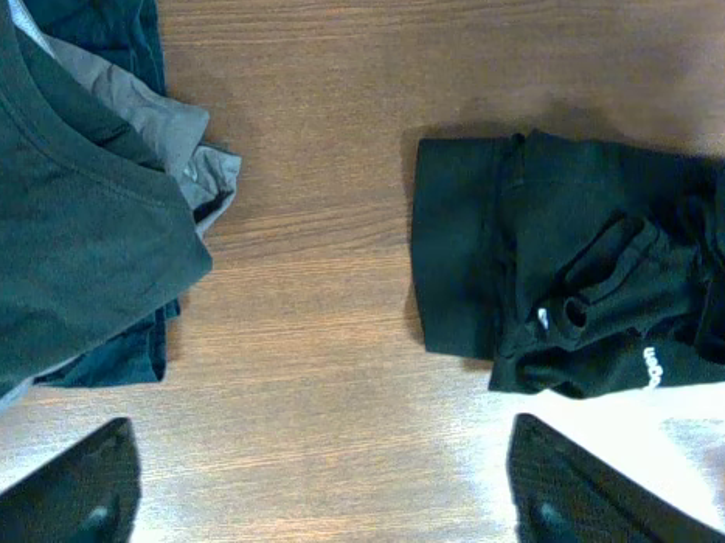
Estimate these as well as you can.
Taken left-right from the claw, the black cloth at (617,264) is located 217 mm right.
Along the gripper's own axes, the black fabric at (100,16) is offset from the fingertips by 173 mm left, 75 mm up and 351 mm forward.
Measured sideways from the fingers, the position of the grey garment at (168,121) is 116 mm left.
